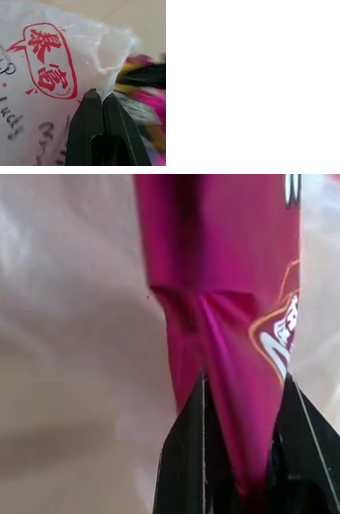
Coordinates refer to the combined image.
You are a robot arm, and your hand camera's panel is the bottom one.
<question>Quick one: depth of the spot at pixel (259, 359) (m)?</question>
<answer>About 0.066 m</answer>
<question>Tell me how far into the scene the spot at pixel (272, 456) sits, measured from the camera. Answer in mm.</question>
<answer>About 63 mm</answer>
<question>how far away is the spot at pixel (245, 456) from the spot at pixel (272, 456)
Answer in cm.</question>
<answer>About 0.5 cm</answer>
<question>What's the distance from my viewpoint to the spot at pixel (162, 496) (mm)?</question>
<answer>About 58 mm</answer>
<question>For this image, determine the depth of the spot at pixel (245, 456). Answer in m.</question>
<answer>About 0.063 m</answer>
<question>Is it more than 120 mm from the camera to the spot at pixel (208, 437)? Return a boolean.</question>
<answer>False</answer>
